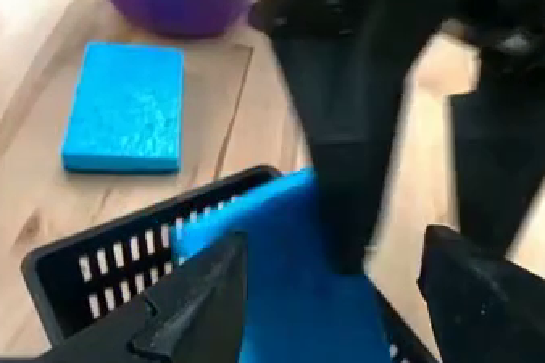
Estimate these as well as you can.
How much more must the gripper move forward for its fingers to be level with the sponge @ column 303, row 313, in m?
0.020m
